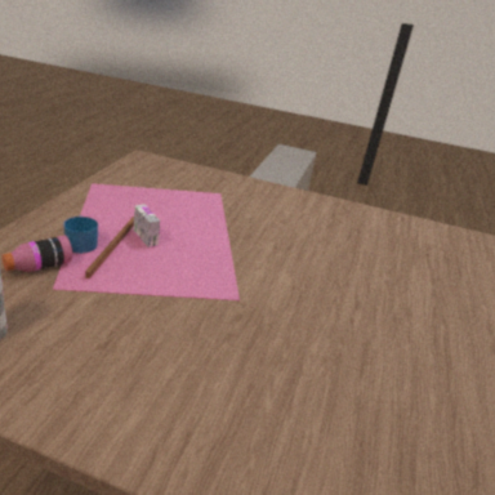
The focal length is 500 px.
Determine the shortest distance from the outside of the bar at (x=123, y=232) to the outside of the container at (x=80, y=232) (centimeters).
2
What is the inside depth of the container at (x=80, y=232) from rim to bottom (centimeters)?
5
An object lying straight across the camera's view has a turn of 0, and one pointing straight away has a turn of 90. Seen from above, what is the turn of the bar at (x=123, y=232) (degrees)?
80
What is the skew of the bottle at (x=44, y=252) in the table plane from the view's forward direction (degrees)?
46
